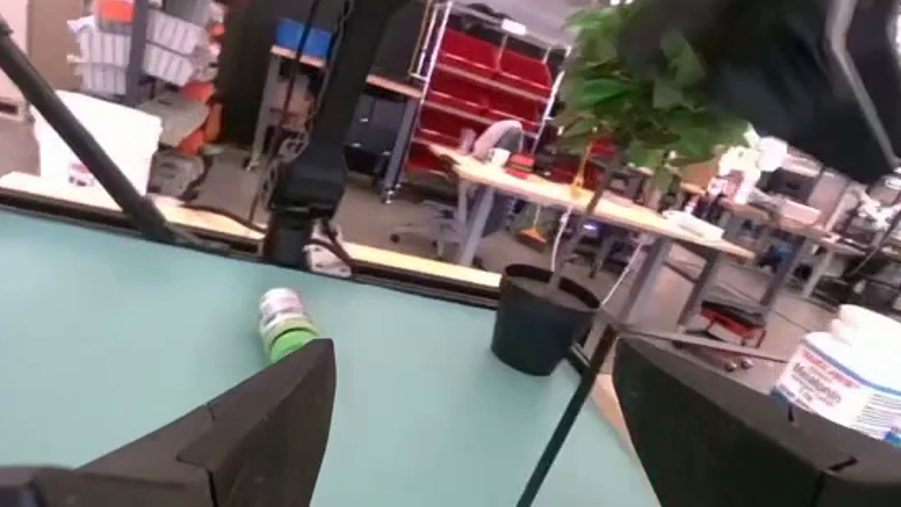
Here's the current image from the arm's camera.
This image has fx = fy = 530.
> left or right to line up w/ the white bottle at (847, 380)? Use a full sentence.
To center on the white bottle at (847, 380), the arm must translate right.
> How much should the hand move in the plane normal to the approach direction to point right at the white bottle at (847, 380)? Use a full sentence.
To line the gripper up with the white bottle at (847, 380) in its own frame, it should move 224 millimetres to the right and 104 millimetres down.
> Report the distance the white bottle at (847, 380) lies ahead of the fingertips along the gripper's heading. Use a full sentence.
The remaining forward travel before the fingers are even with the white bottle at (847, 380) is 153 millimetres.
